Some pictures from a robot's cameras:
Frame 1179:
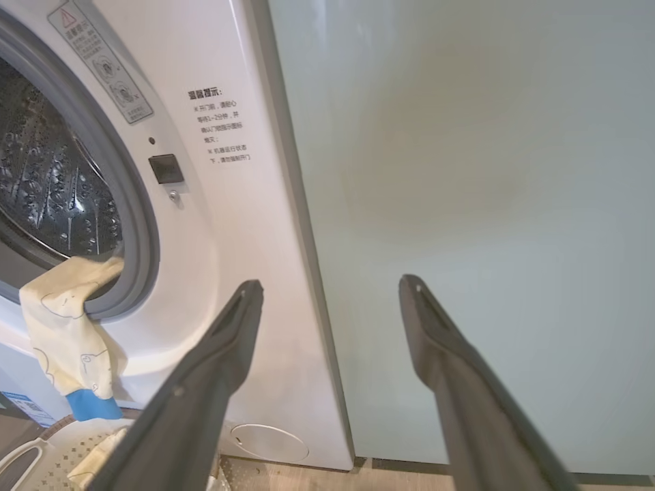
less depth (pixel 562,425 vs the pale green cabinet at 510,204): the pale green cabinet at 510,204
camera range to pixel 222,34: 18.5 cm
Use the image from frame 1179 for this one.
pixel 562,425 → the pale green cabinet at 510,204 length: 28.0 cm
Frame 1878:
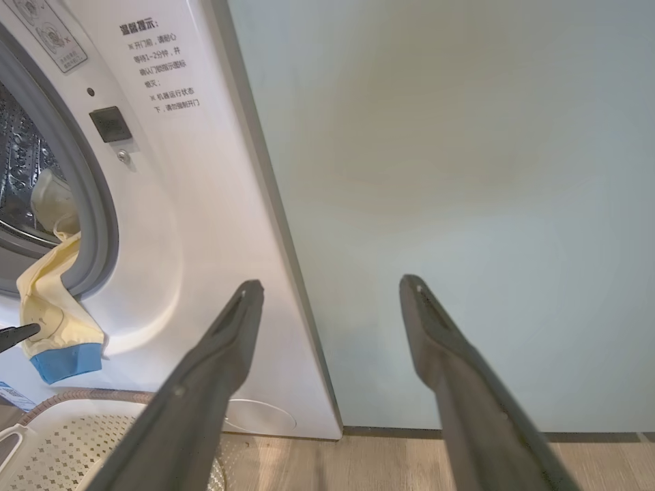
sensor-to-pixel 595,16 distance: 14.5 cm
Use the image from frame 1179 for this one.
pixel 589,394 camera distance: 30.3 cm
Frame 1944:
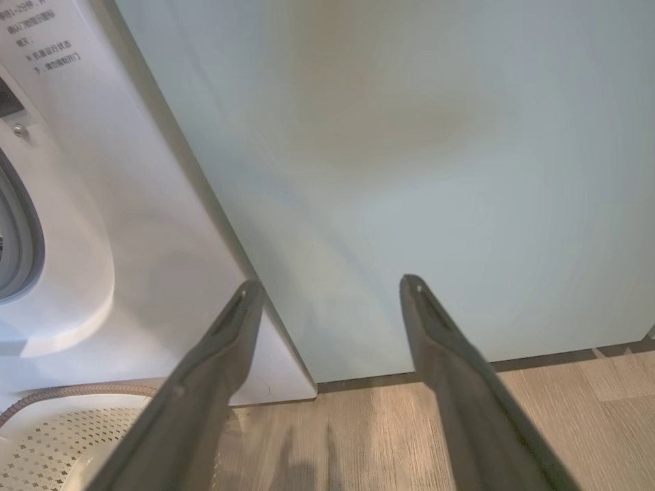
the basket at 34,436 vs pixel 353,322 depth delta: 11.4 cm
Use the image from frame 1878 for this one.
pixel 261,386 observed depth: 40.1 cm
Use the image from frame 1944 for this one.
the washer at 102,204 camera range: 24.1 cm
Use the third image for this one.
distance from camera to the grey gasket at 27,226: 27.8 cm
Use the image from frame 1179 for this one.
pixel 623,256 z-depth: 21.9 cm
